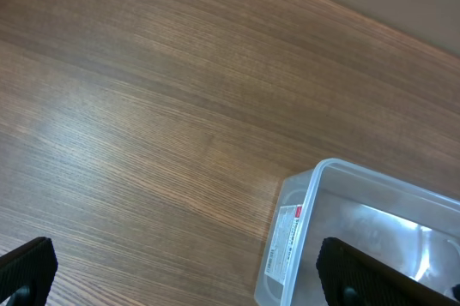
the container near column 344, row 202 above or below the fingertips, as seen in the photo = above
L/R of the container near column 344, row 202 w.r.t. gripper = right
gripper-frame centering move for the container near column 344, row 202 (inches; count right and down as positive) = (8, 6)
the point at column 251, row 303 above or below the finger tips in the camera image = below
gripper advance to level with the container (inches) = 9
